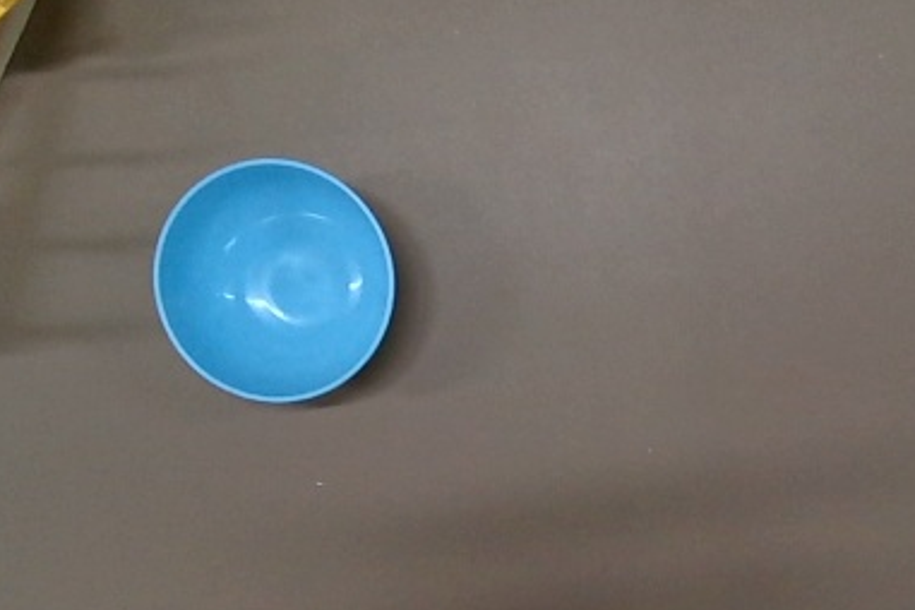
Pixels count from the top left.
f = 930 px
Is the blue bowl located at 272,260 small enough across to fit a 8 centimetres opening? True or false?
false
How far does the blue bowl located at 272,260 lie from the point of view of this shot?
approx. 54.8 centimetres
